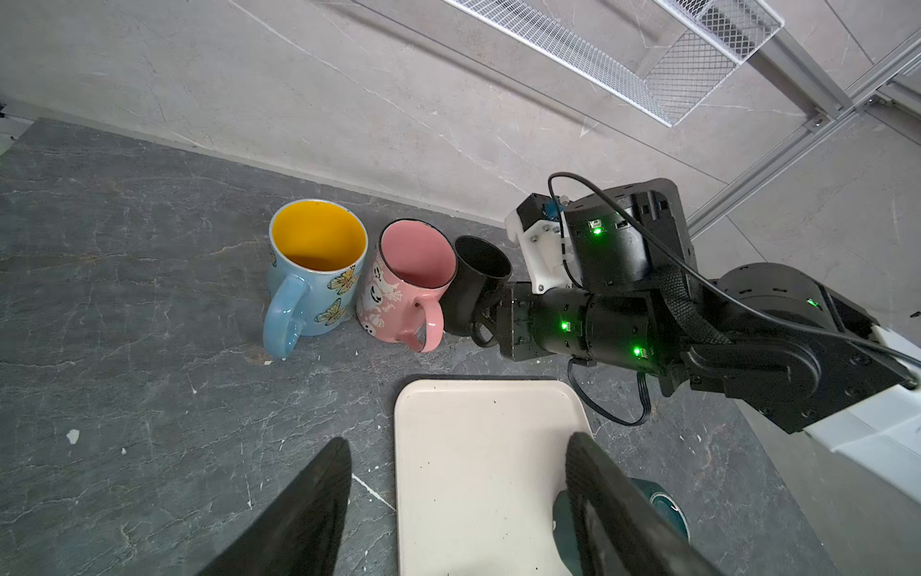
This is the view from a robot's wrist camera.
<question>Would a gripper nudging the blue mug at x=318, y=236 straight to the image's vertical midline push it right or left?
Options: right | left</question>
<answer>right</answer>
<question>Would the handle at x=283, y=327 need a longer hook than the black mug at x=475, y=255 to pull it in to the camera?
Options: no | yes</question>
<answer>no</answer>
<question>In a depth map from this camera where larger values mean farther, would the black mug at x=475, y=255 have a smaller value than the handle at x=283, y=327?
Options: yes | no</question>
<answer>no</answer>
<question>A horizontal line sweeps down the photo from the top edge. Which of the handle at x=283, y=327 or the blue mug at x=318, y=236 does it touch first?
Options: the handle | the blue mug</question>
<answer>the blue mug</answer>
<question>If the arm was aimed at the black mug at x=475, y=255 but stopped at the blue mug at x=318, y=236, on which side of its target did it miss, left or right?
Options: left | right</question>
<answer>left</answer>
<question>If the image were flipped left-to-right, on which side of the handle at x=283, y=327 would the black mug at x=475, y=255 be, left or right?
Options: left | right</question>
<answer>left</answer>
